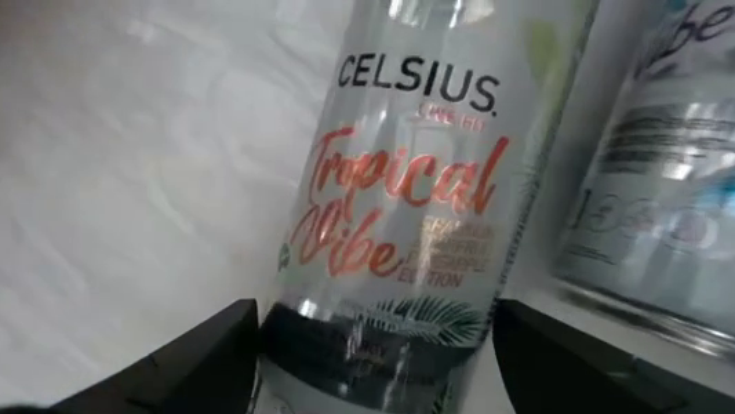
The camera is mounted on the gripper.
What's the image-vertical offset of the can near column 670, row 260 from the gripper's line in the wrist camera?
Around 1.7 cm up, I think.

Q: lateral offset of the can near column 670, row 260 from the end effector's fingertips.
About 6.6 cm to the right.

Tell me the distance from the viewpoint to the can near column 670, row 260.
The depth is 10.2 cm.

